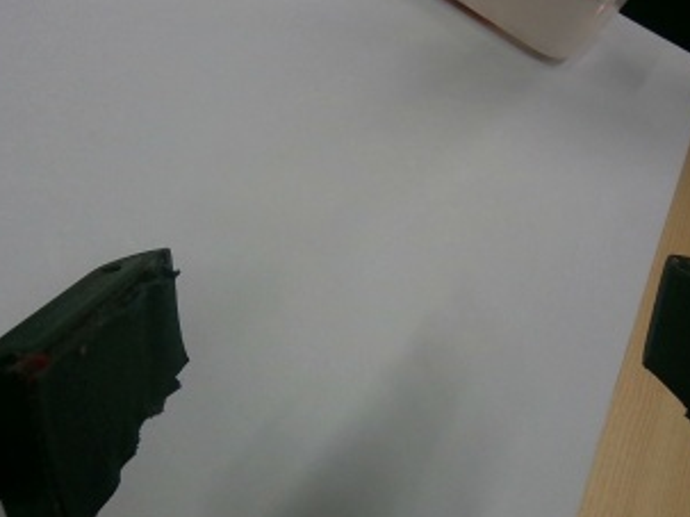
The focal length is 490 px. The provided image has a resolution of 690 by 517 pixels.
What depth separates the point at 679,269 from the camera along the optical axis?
0.08 metres

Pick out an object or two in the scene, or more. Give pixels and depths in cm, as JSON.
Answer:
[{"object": "white tray", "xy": [538, 12], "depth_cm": 31.2}]

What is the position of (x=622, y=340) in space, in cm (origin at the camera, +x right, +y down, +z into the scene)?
(11.2, 3.3, 19.4)

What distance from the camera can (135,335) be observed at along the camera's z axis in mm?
75

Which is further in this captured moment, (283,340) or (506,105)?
(506,105)

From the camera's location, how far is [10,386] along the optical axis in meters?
0.05

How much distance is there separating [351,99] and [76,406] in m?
0.21

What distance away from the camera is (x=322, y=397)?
0.14m

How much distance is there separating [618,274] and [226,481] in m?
0.19

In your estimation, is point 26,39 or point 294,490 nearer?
point 294,490

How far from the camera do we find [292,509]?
0.12m

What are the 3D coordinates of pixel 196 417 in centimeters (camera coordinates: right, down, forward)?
(-3.9, 4.2, 13.0)

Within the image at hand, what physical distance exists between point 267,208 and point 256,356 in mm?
59

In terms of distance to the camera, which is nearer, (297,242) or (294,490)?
(294,490)

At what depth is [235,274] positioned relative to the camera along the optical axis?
0.527 feet

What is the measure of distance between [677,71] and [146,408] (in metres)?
0.49

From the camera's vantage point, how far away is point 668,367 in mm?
83

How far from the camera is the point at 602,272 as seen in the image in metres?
0.22
